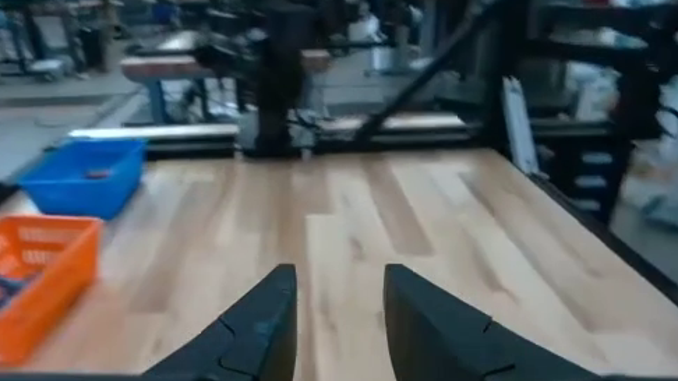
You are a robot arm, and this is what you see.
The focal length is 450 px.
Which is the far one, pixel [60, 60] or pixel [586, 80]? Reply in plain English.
That would be pixel [60, 60].
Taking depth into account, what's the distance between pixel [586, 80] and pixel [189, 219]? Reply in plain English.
They're about 204.8 centimeters apart.
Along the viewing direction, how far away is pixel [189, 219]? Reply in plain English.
Estimated at 54.7 centimeters.
